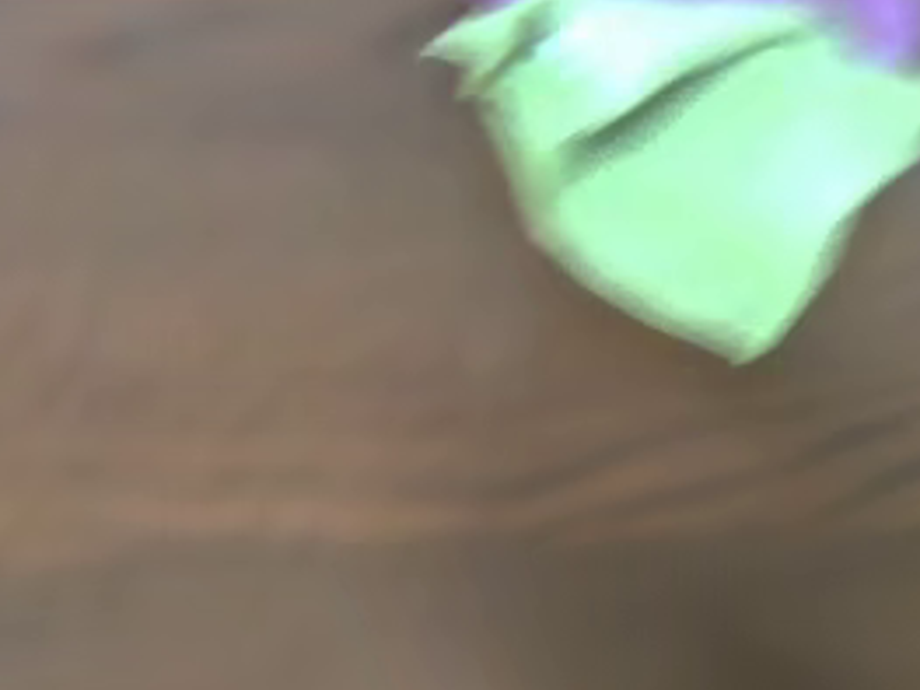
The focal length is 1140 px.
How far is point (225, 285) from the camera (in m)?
0.436
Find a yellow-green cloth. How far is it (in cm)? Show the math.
Position in the image: (687, 201)
Endpoints: (598, 288), (728, 1)
Size in pixels = √((728 - 598)² + (288 - 1)²) = 315 px
Actual size ≈ 11.7 cm
Distance from the camera = focal length × actual size / size in pixels = 1140 × 11.7 / 315 = 42.3 cm
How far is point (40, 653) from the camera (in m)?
0.356
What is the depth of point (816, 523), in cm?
40.6
